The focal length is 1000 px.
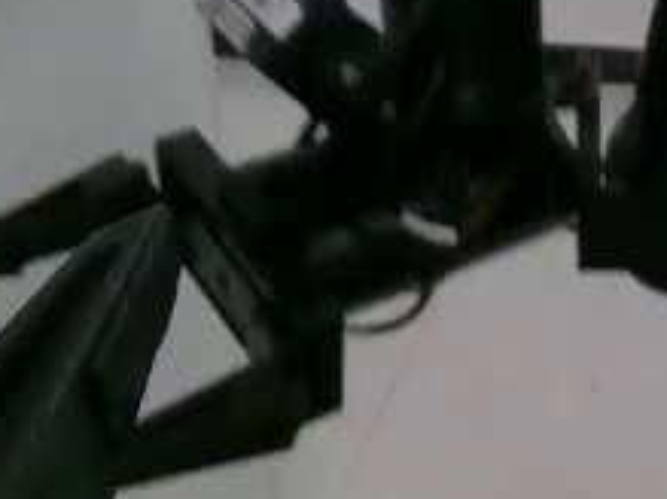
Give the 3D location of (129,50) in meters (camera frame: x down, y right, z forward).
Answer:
(-0.111, -0.111, 0.591)

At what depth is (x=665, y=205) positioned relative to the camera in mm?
339

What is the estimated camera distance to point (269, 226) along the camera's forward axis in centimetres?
32.8

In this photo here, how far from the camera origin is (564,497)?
104.1 cm

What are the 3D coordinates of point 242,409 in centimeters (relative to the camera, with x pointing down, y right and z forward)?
(4.7, -2.5, 29.5)

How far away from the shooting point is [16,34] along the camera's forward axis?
51.0 cm

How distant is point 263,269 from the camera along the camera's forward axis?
0.320 m

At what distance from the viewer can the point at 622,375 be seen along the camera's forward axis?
119.9cm

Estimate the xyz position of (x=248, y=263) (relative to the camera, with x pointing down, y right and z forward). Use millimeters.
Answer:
(5, -25, 324)

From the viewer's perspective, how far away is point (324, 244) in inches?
12.80

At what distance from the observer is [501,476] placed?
108.0cm

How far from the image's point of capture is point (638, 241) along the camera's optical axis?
0.345m
